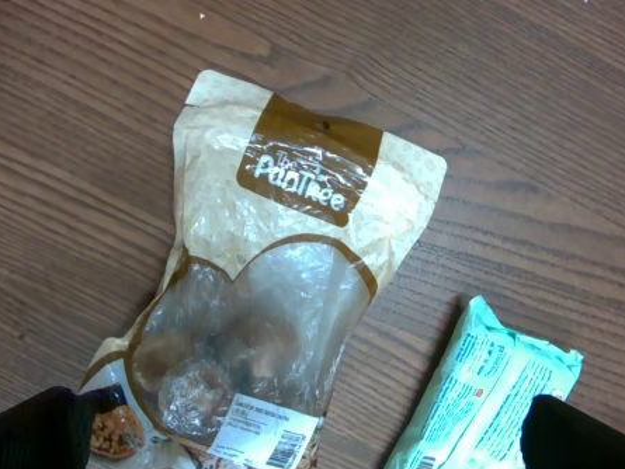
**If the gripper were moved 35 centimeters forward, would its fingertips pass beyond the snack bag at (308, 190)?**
Yep

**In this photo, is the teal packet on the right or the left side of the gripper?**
right

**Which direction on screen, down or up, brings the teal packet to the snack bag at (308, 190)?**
up

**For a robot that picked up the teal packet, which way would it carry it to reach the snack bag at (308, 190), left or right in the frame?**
left

